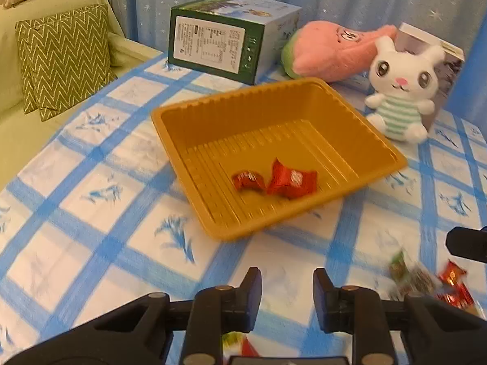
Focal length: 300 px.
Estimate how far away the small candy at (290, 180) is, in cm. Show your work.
Physical size ≈ 6.0 cm
Edge pixels: (271, 176), (316, 187)
Size in pixels = √((316 − 271)² + (187 − 176)²) = 46 px
Depth = focal length × physical size ÷ size in pixels = 300 × 6.0 ÷ 46 = 39.1 cm
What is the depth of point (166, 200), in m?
0.35
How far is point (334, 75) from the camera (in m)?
0.58
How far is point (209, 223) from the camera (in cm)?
26.5
